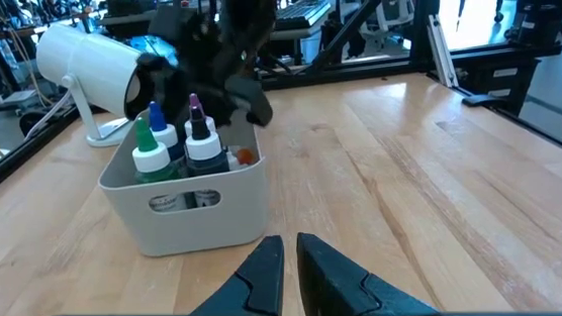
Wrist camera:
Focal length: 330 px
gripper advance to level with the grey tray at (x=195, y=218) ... 15.9 cm.
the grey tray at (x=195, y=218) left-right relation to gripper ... Left.
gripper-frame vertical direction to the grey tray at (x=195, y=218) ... Down.
